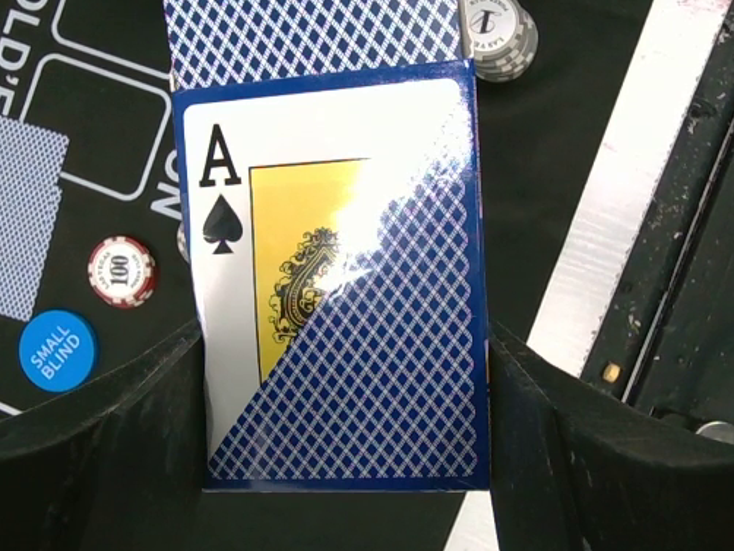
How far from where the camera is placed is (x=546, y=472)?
0.083 m

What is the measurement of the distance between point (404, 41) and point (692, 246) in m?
0.269

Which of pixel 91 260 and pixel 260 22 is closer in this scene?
pixel 260 22

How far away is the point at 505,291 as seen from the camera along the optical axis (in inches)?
12.83

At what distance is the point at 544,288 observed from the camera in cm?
32.3

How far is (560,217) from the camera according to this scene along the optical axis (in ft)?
1.053

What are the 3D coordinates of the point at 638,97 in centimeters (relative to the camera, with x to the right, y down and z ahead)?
(15.2, -10.0, 31.4)

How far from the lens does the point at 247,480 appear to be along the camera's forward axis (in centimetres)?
12.7

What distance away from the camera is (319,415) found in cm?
12.4

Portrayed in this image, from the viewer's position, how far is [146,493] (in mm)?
95

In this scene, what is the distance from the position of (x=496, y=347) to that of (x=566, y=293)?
0.223 meters

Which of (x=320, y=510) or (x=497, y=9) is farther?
(x=320, y=510)

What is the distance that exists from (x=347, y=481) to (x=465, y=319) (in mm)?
44

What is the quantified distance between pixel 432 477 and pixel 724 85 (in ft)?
0.999

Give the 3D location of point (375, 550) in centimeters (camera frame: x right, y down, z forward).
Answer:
(0.5, 16.2, 33.9)

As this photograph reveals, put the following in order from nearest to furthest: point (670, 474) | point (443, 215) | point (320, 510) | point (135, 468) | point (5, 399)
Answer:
point (670, 474) → point (135, 468) → point (443, 215) → point (320, 510) → point (5, 399)

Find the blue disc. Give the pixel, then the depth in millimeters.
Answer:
(56, 348), 359 millimeters

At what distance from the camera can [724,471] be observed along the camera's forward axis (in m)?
0.043

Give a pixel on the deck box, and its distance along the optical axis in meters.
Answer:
(386, 386), 0.121 meters
